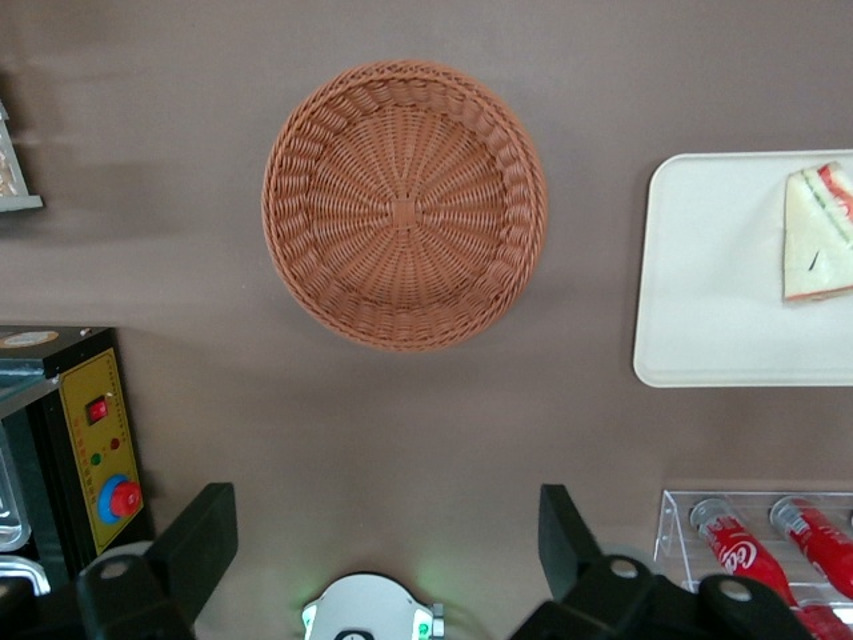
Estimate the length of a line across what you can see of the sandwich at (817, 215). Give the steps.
Physical span ~ 14.0 cm
Endpoints: (817, 166), (817, 299)
Apparent span = 299 - 166 = 133 px
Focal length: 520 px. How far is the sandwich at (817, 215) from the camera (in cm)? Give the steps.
Depth = focal length * physical span / apparent span = 520 * 14.0 / 133 = 54.7 cm
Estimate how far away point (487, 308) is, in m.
0.562
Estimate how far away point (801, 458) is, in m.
0.645
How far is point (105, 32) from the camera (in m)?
0.542
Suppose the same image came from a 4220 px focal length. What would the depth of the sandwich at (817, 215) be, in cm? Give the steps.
Depth = focal length * physical span / apparent span = 4220 * 14.0 / 133 = 444.2 cm
